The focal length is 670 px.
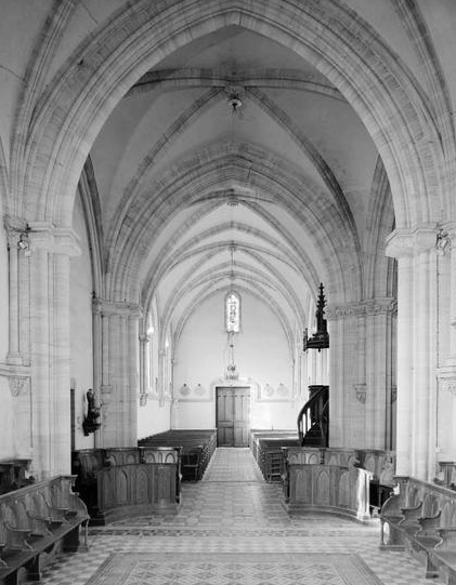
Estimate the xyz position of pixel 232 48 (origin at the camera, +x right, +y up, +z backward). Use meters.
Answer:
(0.09, 5.11, -14.03)

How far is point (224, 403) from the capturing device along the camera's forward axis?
3475cm

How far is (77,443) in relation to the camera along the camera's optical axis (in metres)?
15.3

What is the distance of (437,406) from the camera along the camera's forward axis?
10151 mm

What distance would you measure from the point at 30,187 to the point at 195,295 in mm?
23283

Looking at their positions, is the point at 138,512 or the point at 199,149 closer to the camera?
the point at 138,512

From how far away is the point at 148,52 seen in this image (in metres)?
11.1

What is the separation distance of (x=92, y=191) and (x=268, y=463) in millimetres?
8240

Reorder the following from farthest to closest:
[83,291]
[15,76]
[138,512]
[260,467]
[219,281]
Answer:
[219,281], [260,467], [83,291], [138,512], [15,76]

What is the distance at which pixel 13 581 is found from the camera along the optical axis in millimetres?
7156

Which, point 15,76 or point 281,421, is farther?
point 281,421

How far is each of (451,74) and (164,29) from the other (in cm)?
460

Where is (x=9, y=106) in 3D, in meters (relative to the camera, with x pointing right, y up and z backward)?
(-3.31, 2.82, -10.22)

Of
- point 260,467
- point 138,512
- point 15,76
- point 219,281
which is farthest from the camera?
point 219,281

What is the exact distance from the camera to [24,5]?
961cm

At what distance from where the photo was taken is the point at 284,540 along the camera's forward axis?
1026 cm

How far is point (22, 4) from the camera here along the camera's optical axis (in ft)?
31.4

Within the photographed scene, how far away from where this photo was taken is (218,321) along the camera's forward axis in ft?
114

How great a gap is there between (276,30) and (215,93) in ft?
14.1

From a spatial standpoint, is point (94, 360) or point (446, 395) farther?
point (94, 360)

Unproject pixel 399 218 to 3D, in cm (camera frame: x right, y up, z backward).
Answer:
(271, 117, -1064)

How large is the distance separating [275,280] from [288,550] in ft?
71.4

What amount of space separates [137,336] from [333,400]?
5612mm
